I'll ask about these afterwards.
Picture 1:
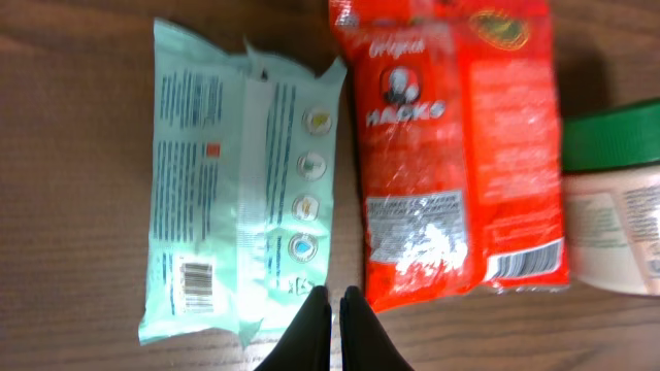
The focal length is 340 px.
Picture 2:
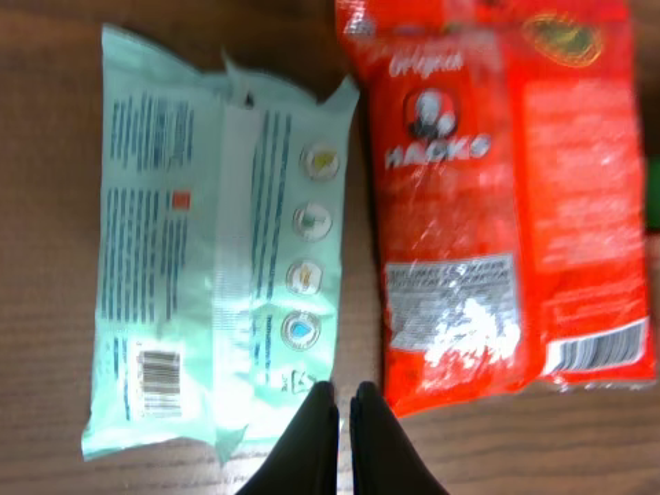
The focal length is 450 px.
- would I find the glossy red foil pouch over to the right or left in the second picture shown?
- right
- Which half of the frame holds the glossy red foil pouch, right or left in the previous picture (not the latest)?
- right
